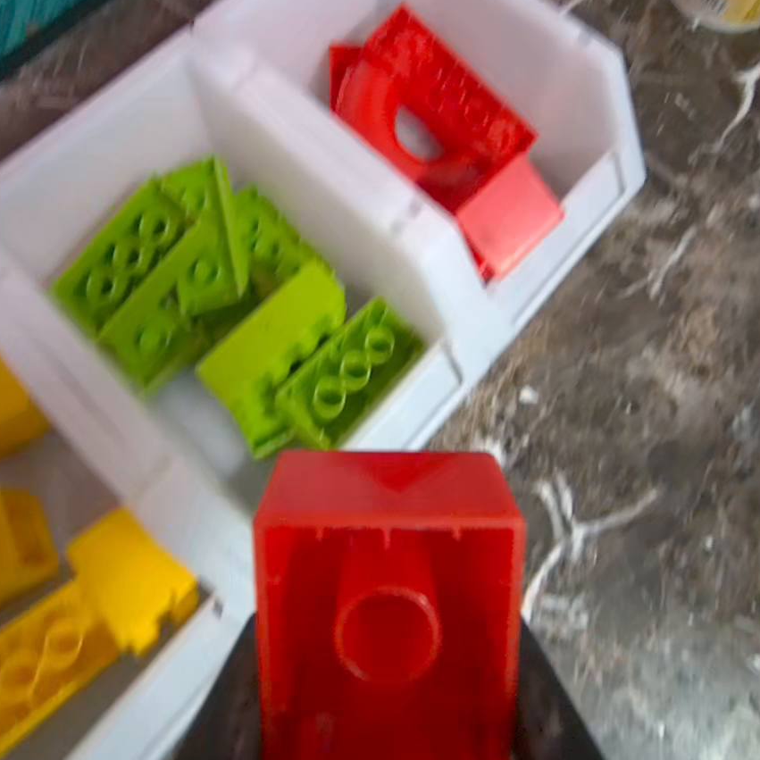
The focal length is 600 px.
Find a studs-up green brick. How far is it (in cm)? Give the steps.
Pixel: (243, 371)
Edges: (231, 413), (345, 305)
Size in the image = √((345 - 231)² + (413 - 305)²) = 157 px
True size ≈ 6.0 cm
Distance = focal length × true size / size in the image = 600 × 6.0 / 157 = 22.9 cm
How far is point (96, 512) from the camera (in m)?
0.257
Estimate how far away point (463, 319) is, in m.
0.239
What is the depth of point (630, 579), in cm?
25.9
